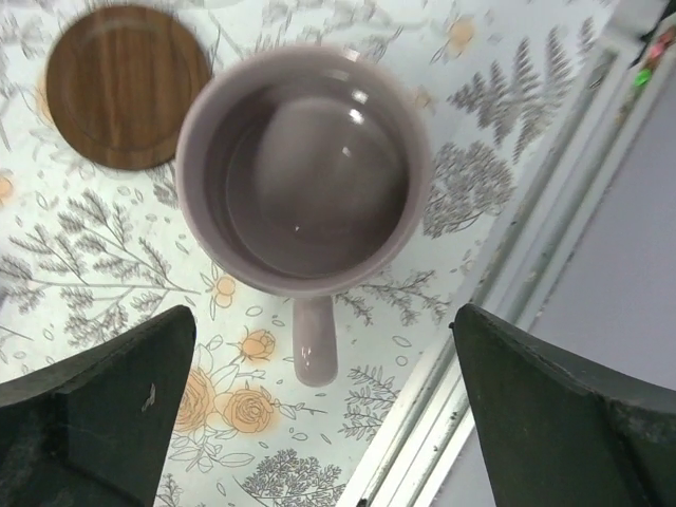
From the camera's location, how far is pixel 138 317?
0.847 ft

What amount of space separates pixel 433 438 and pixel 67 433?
0.247 metres

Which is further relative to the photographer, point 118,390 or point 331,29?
point 331,29

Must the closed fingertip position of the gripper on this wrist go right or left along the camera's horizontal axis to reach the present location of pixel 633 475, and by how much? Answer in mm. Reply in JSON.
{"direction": "right", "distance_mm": 46}

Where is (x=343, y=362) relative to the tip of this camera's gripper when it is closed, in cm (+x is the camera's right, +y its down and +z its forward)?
(0.8, 4.3, 11.5)

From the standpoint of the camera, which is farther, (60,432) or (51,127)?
(51,127)

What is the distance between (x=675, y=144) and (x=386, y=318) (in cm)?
19.1

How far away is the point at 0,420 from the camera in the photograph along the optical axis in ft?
0.198

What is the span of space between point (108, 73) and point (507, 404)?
252mm

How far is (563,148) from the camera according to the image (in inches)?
10.90

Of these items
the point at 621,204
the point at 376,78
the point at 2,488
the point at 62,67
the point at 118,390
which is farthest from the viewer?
the point at 621,204

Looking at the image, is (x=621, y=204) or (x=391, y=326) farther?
(x=621, y=204)

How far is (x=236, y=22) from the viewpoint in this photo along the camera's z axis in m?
0.251

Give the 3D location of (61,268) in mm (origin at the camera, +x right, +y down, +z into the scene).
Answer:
(-157, 9, 254)

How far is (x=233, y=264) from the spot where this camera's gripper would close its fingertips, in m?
0.040

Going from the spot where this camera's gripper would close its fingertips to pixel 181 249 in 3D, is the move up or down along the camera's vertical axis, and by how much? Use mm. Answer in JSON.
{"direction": "up", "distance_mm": 22}

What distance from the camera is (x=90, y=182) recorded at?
9.94 inches

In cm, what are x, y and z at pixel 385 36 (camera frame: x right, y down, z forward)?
(2.6, -12.1, 25.5)

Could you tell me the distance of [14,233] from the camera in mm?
252

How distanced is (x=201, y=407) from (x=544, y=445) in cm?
21.7

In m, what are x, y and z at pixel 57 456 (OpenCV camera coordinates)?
(-0.046, 0.033, 0.073)

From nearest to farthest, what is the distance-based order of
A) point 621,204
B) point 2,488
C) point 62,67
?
1. point 2,488
2. point 62,67
3. point 621,204

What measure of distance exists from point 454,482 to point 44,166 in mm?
306

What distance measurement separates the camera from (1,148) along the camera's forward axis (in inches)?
9.81

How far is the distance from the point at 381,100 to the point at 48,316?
0.222 m

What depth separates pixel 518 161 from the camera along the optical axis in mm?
262

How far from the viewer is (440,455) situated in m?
0.284
